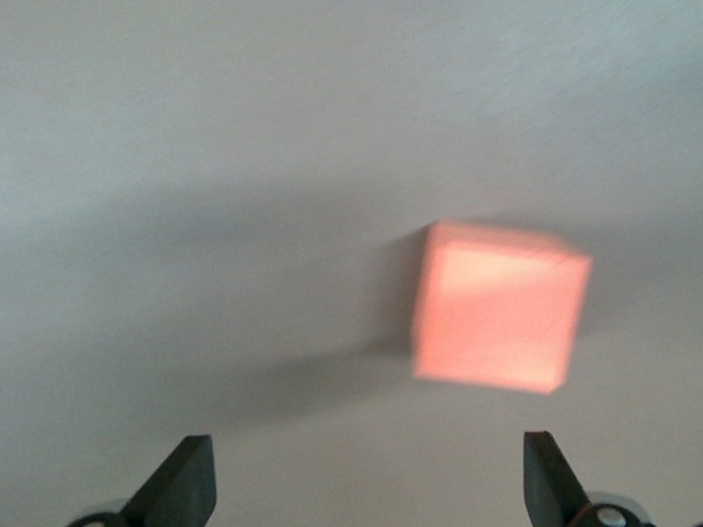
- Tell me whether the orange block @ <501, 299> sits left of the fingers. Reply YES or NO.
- NO
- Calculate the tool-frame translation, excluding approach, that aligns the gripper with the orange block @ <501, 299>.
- right 52 mm, up 31 mm
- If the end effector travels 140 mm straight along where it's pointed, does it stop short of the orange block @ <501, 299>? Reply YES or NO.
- NO
